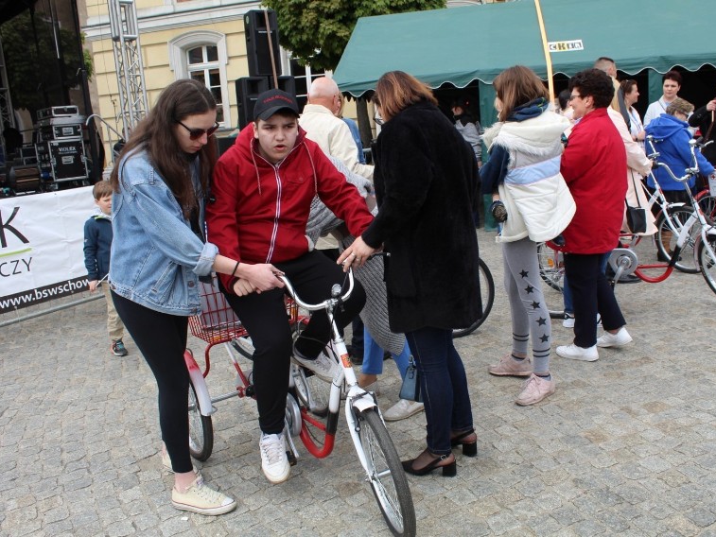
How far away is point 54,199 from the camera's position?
7.14 m

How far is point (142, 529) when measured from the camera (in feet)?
11.0

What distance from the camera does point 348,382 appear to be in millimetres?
3113

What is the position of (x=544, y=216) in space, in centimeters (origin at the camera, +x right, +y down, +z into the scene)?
(110, -31, 424)

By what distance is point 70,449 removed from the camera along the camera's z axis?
4.27 meters

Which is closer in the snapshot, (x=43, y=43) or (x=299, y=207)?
(x=299, y=207)

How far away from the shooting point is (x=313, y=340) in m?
3.55

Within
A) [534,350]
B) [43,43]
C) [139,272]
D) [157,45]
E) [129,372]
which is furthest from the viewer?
[157,45]

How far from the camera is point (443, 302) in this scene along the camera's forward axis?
129 inches

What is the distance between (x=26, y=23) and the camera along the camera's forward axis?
17747 mm

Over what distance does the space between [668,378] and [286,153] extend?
9.65 feet

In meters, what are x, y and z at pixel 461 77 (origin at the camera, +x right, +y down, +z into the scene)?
(1.48, -2.74, 10.33)

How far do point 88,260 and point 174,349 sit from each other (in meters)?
3.01

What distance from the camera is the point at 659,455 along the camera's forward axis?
3.62 m

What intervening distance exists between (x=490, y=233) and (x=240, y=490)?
739 centimetres

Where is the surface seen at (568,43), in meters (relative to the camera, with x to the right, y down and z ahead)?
(3.05, -3.25, 10.36)

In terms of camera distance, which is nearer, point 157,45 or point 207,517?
point 207,517

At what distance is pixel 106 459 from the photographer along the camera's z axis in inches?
162

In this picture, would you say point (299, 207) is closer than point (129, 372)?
Yes

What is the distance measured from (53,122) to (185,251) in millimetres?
13295

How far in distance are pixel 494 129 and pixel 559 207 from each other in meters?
0.61

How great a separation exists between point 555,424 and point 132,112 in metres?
13.6

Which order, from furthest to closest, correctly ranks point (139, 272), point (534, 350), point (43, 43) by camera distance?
1. point (43, 43)
2. point (534, 350)
3. point (139, 272)
